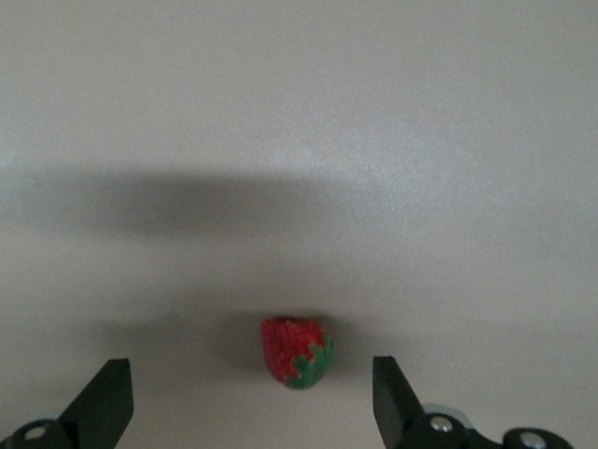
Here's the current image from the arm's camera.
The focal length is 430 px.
[request] Looking at the picture, what's the actual width of the small red strawberry in centimetres? Number only.
[reply] 3.1
